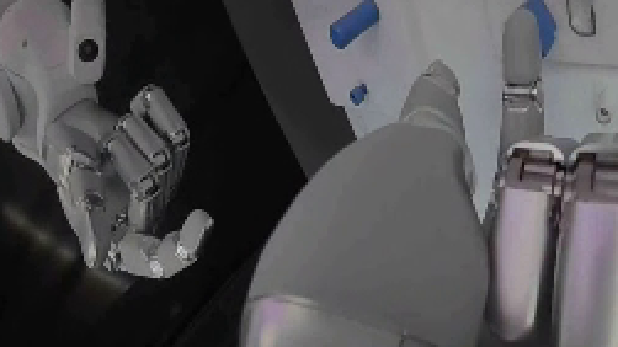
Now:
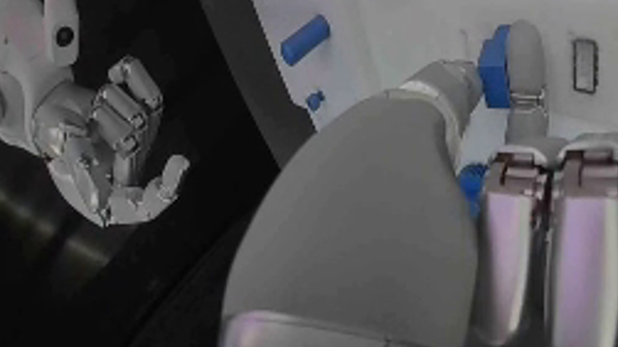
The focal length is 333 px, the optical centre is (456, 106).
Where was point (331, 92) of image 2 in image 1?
[375, 83]
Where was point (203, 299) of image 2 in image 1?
[228, 323]
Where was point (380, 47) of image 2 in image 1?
[433, 28]
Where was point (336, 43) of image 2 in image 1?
[385, 26]
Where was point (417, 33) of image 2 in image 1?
[476, 5]
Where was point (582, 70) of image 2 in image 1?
out of view
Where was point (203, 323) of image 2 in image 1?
out of view
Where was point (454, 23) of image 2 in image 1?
out of view
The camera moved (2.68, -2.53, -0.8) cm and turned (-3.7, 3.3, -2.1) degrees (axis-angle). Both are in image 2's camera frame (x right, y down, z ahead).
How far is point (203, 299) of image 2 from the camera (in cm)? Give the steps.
Same point in image 1: (228, 323)
Lens distortion: too large to triangulate
Estimated depth ≈ 75.3 cm
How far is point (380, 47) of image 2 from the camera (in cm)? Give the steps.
Same point in image 1: (433, 28)
Lens distortion: too large to triangulate
Estimated depth ≈ 23.0 cm
